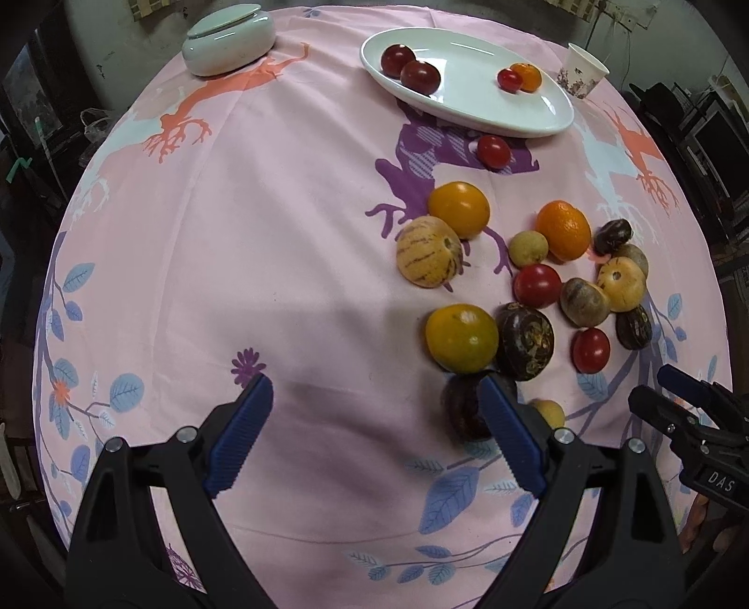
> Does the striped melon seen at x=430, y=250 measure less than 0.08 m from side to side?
Yep.
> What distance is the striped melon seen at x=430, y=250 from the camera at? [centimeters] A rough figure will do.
It's 15 cm away.
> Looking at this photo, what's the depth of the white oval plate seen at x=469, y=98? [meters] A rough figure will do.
I'd estimate 0.24 m.
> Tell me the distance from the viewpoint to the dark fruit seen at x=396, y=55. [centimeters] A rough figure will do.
Close to 22 cm.
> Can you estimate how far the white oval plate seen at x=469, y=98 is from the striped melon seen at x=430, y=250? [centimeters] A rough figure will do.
approx 22 cm
